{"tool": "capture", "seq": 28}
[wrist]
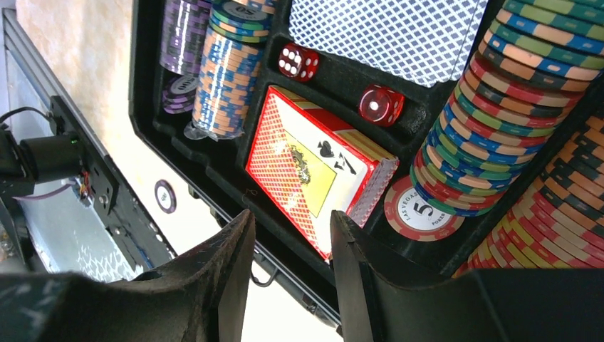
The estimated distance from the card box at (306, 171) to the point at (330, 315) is 83 mm.
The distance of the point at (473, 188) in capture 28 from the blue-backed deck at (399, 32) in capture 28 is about 76 mm.
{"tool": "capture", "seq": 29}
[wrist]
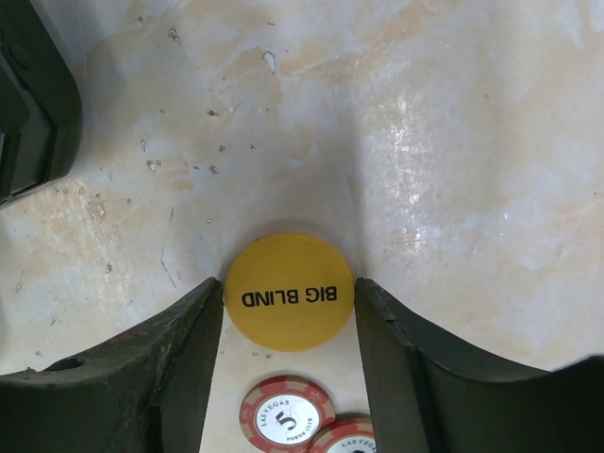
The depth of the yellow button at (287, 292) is 146 mm.
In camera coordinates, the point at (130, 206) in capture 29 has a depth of 142 mm.
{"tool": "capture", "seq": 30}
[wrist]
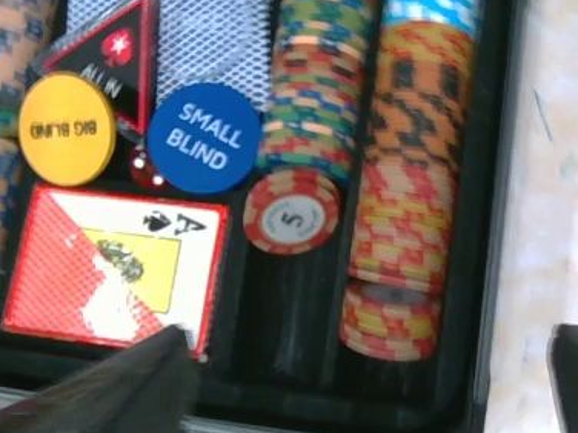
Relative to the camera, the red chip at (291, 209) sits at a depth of 279 mm.
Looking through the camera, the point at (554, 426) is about 265 mm away.
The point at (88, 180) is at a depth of 306 mm.
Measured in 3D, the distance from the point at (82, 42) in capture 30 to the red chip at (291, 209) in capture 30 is 121 mm.
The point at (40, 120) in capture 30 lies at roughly 313 mm from the camera.
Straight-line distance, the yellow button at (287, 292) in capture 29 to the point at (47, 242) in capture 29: 89 mm.
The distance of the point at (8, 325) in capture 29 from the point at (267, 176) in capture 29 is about 118 mm.
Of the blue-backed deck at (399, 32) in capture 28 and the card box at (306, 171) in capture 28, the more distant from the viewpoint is the card box.
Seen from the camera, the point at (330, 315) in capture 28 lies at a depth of 173 mm.
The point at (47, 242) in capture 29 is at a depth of 146 mm.
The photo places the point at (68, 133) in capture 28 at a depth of 450 mm.
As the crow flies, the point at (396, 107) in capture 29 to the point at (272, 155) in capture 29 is 44 mm.
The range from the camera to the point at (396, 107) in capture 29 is 132 mm.
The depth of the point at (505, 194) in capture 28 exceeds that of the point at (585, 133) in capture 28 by 26 mm.
